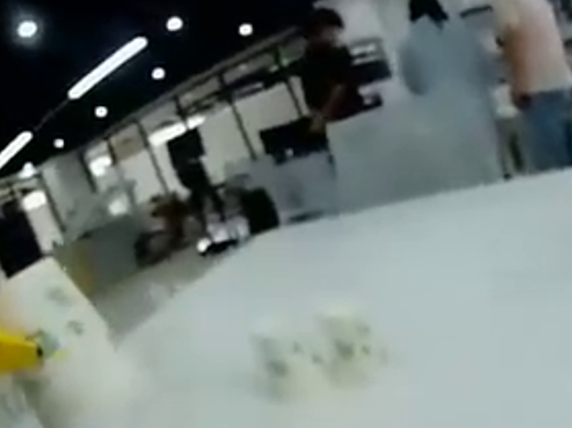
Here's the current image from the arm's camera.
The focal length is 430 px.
Would you say the surface at column 396, row 240 or the surface at column 476, row 396 is farther from the camera? Tell me briefly.
The surface at column 396, row 240 is farther.

Would you say the surface at column 64, row 297 or the surface at column 361, row 224 is farther from the camera? Tell me briefly.
The surface at column 361, row 224 is farther.

Would you say the surface at column 532, row 3 or the surface at column 390, row 291 is farther from the camera? Tell me briefly.
The surface at column 532, row 3 is farther.

